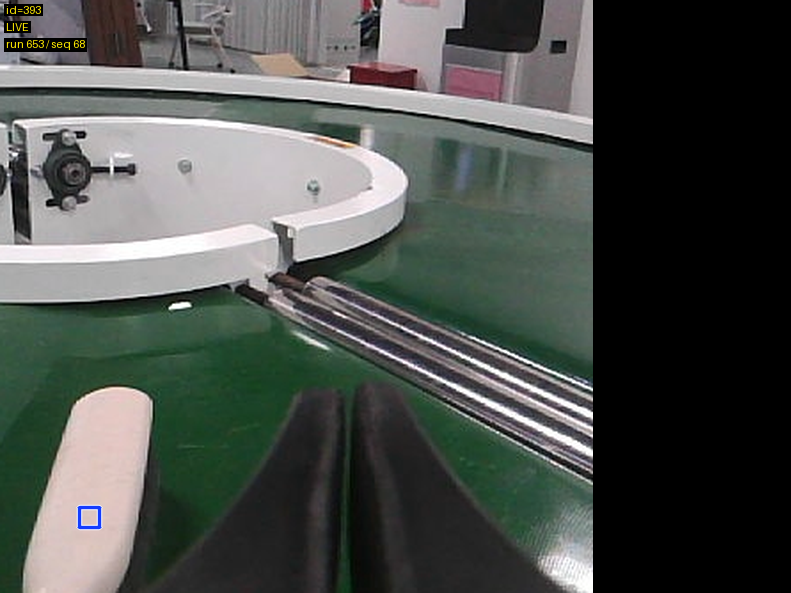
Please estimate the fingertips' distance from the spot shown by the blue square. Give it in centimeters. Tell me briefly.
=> 24 centimetres.
